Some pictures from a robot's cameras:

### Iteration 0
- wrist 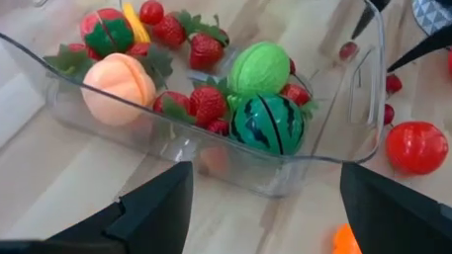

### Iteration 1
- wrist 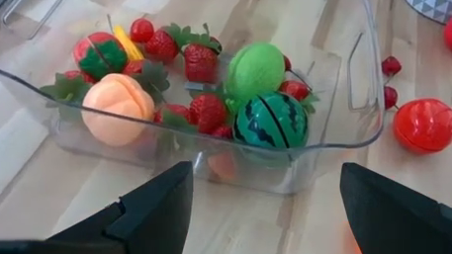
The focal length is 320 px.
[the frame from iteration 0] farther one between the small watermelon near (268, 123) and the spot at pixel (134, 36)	the spot at pixel (134, 36)
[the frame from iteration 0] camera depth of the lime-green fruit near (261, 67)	28.4 centimeters

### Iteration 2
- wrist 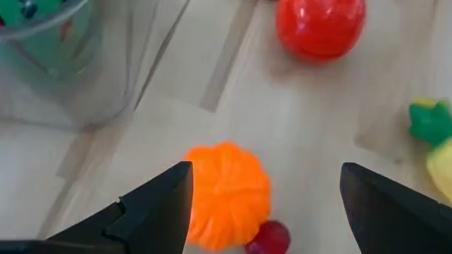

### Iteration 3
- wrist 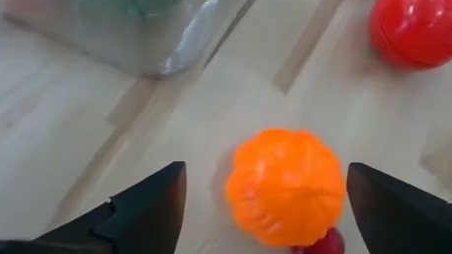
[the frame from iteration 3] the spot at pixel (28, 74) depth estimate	14.5 centimeters
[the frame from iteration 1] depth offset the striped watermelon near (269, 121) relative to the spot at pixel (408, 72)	-13.5 centimeters

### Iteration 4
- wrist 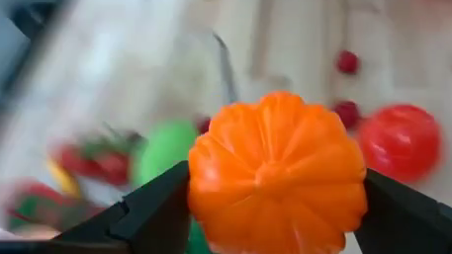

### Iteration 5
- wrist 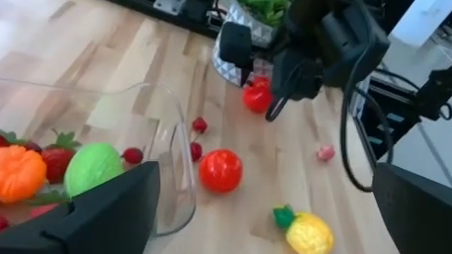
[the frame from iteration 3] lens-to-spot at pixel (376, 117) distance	18.2 centimeters
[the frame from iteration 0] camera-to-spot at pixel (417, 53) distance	31.7 centimeters
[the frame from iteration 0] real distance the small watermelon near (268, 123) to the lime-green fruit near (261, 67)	6.9 centimeters
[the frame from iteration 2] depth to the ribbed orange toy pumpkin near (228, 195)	14.3 centimeters
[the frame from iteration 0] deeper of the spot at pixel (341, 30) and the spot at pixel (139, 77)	the spot at pixel (341, 30)
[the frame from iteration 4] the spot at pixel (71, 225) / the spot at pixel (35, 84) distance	23.3 centimeters
